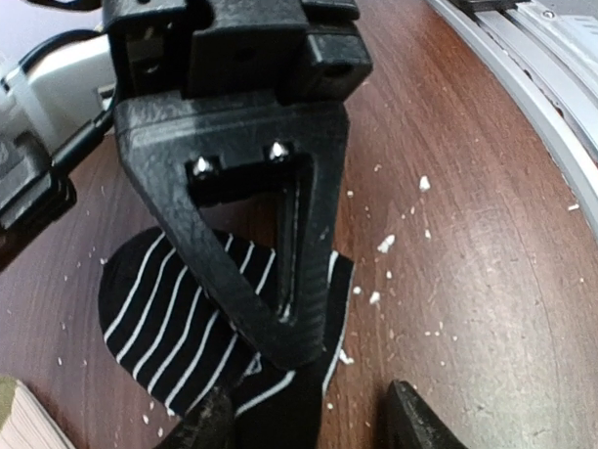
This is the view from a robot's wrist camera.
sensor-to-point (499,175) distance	4.9 in.
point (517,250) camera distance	4.2 in.
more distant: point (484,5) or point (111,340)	Point (484,5).
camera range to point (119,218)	7.3 in.
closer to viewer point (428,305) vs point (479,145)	Point (428,305).
